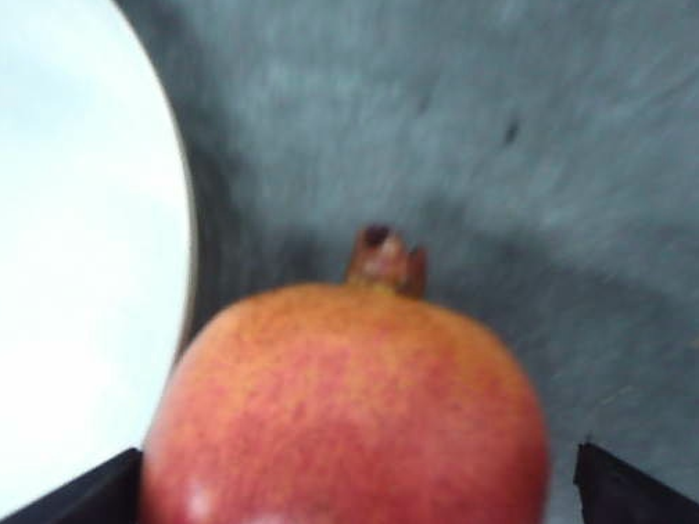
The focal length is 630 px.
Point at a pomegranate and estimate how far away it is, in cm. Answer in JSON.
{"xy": [346, 470], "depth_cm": 9.0}
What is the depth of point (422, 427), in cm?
9.2
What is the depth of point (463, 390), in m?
0.10
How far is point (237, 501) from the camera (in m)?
0.09
